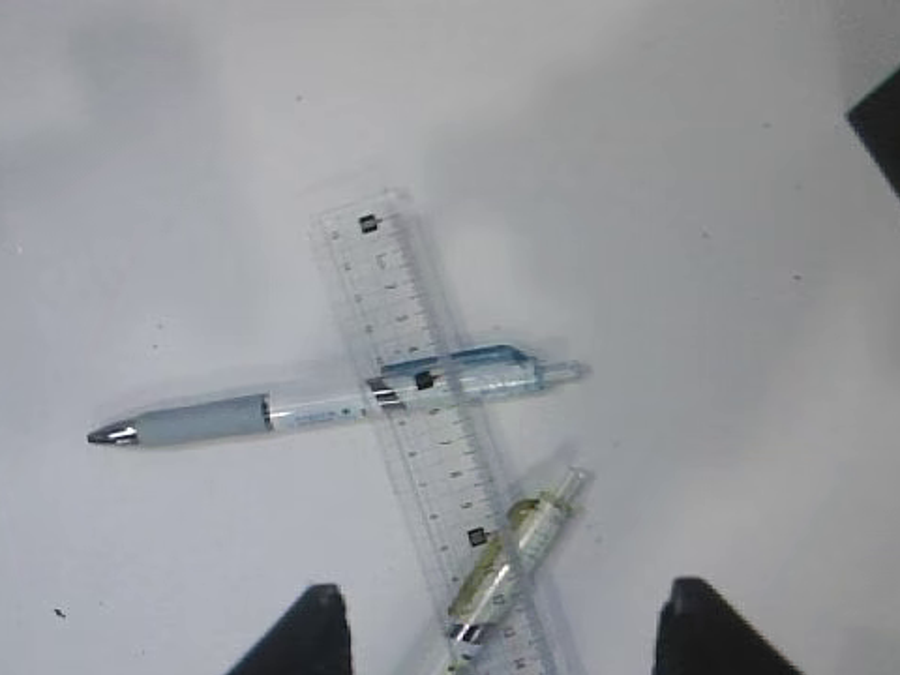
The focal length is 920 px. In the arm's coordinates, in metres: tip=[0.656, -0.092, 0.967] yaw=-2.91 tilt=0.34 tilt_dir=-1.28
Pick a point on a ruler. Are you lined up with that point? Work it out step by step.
Ruler: at (439, 441)
Going straight down, the gripper lands at: (498, 446)
Gap right in the picture ~ -0.019 m
Gap up in the picture ~ 0.001 m
Picture right, in the arm's axes = (cos(yaw), sin(yaw)) = (cos(-2.91), sin(-2.91)) = (-0.973, -0.230)
Picture up, in the arm's axes = (-sin(yaw), cos(yaw)) = (0.230, -0.973)
Move = gap right * picture right + gap up * picture up = -0.019 * (-0.973, -0.230) + 0.001 * (0.230, -0.973) = (0.019, 0.003) m
New position = tip + move = (0.656, -0.092) + (0.019, 0.003) = (0.675, -0.089) m
Distance to move = sqrt(0.019**2 + 0.003**2) = 0.019 m
Lined up (within 0.02 m)? 0.019 < 0.02, so yes
